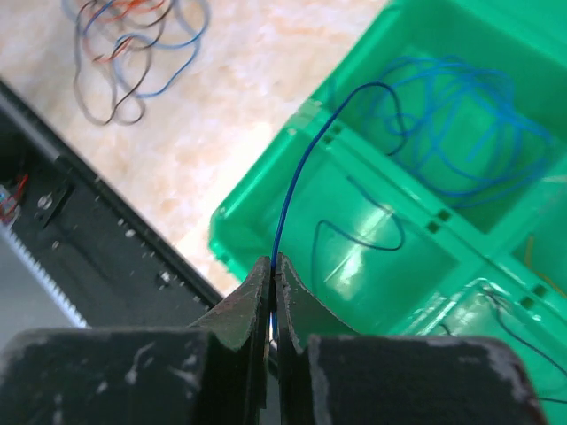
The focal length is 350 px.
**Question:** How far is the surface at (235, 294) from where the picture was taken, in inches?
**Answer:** 3.9 in

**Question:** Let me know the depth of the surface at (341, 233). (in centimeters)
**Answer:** 30.6 cm

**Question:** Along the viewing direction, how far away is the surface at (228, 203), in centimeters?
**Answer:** 29.8 cm

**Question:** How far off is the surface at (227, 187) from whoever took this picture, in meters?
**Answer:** 0.347 m

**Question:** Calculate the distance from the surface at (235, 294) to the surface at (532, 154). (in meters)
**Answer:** 0.267 m

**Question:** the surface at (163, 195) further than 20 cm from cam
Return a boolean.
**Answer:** True

